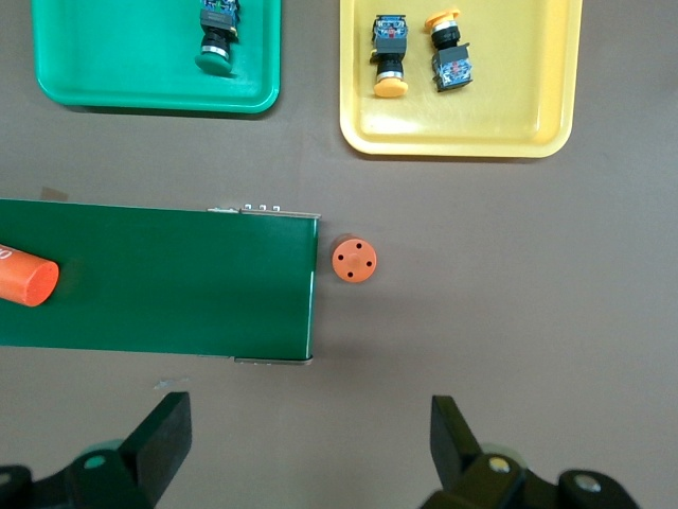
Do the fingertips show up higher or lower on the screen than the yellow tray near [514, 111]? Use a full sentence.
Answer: The fingertips are lower in the image.
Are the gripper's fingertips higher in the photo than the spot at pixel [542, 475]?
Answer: Yes.
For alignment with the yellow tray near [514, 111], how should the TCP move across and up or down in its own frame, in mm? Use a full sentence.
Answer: The sideways and vertical offset from the gripper's axis to the yellow tray near [514, 111] is 219 mm right and 193 mm up.
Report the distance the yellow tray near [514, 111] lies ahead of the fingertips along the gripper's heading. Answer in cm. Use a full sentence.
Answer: Depth-wise, along the approach, the yellow tray near [514, 111] lies in front of the fingers by 34 cm.
